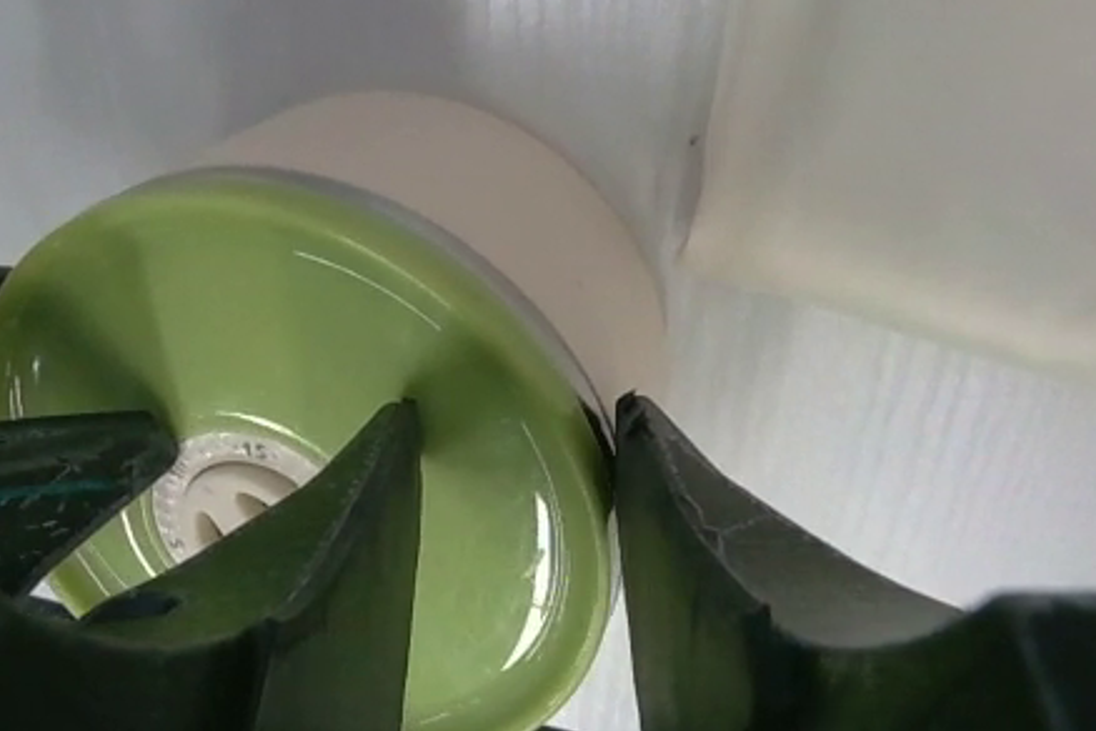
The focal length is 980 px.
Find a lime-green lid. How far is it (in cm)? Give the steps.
Pixel: (261, 306)
Endpoints: (76, 218), (596, 645)
Span in the image = √((596 − 76)² + (645 − 218)²) = 673 px
Actual span ≈ 10.7 cm
Distance from the camera = focal length × actual span / span in the image = 980 × 10.7 / 673 = 15.6 cm
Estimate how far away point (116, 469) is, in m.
0.157
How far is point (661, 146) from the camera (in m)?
0.190
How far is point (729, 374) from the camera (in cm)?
20.8
